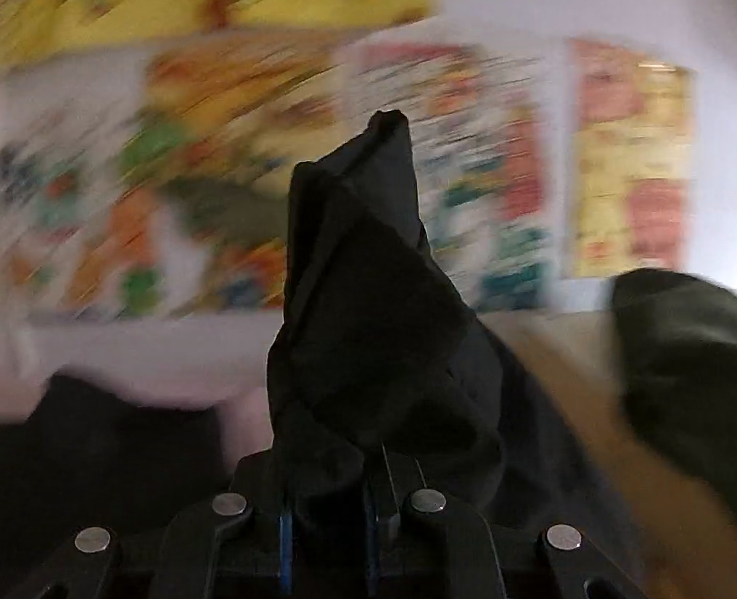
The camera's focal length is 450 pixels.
foreground pick, the spot at [640, 373] vs the spot at [215, 312]: The spot at [640, 373]
real distance the spot at [628, 69] to the spot at [682, 449]: 589 mm
the spot at [682, 449] or the spot at [235, 145] farther away: The spot at [235, 145]
distant one of the spot at [628, 69], the spot at [141, 54]: The spot at [628, 69]
estimated 3D distance, the spot at [215, 312] to the spot at [112, 291]: 160 mm
